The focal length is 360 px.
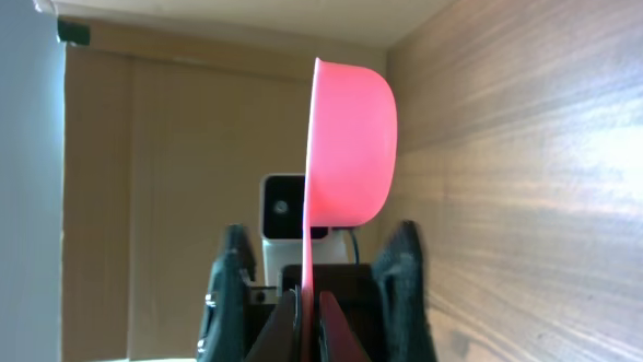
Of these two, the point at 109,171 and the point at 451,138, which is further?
the point at 109,171

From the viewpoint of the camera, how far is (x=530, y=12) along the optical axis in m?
0.523

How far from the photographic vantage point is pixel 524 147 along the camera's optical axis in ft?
1.722

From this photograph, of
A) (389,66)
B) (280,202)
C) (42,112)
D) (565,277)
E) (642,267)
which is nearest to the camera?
(280,202)

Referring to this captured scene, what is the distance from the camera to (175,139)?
2.624 ft

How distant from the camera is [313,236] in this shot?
0.702 ft

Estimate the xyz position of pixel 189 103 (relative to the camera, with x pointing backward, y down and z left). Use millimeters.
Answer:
(-803, -179, 304)

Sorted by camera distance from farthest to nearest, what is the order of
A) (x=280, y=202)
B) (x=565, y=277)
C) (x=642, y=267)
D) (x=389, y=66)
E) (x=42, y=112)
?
(x=42, y=112)
(x=389, y=66)
(x=565, y=277)
(x=642, y=267)
(x=280, y=202)

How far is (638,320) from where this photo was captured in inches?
15.05

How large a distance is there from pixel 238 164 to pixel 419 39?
1.652ft

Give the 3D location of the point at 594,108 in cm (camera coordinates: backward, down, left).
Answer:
(-43.2, -8.7, -32.7)

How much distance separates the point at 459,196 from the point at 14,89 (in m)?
1.380

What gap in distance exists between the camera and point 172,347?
0.834 meters

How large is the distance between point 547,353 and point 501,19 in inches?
19.63

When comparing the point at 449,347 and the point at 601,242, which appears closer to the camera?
the point at 601,242

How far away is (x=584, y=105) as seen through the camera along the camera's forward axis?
0.443 m

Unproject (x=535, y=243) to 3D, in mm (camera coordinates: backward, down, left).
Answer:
(-501, 86, -297)

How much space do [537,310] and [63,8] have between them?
101.7 centimetres

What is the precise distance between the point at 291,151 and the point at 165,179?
0.988ft

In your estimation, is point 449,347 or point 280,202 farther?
point 449,347

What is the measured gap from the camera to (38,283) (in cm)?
115.5

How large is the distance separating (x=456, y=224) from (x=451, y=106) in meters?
0.224

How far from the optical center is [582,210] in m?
0.441
